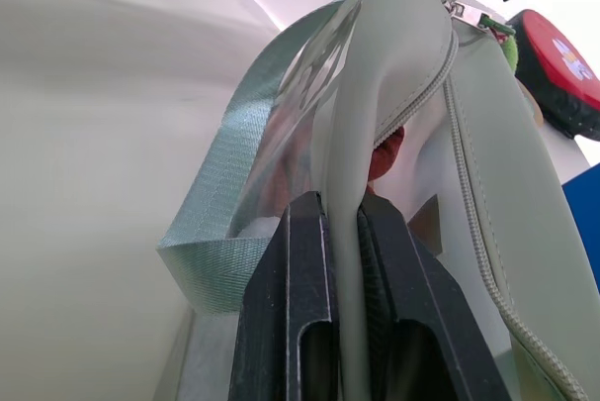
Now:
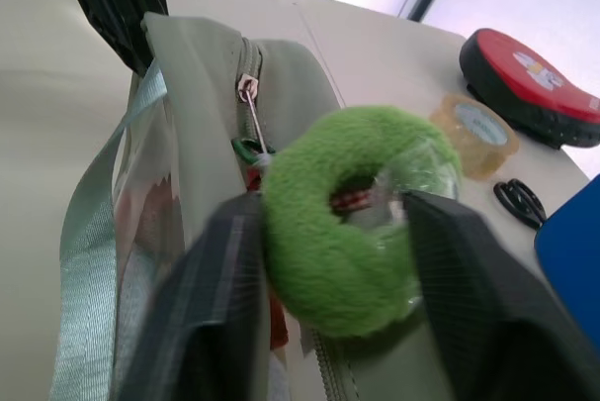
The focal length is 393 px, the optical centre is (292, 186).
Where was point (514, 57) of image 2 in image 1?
[553, 43]
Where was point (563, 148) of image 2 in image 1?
[577, 138]
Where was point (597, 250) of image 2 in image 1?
[596, 222]
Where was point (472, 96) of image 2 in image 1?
hidden
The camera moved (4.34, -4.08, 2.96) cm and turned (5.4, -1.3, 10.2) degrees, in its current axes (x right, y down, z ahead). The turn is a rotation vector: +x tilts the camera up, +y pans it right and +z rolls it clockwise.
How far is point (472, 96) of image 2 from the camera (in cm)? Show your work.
Same point in image 1: hidden, so can't triangulate
Depth by eye ≈ 58.2 cm
